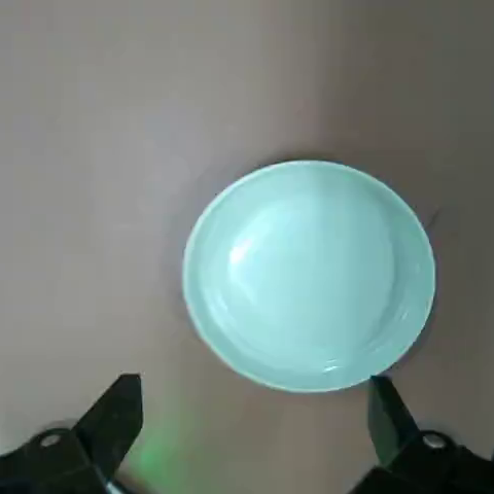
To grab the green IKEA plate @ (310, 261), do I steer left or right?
Pretty sure it's right.

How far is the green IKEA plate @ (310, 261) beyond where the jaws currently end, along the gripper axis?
The green IKEA plate @ (310, 261): 0.177 metres.

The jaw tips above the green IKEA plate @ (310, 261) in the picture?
No.

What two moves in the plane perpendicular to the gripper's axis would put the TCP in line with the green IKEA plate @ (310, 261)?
The gripper should go 0.031 metres right and 0.021 metres up.

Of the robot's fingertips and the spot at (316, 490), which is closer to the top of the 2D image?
The robot's fingertips are nearer the top of the 2D image than the spot at (316, 490).

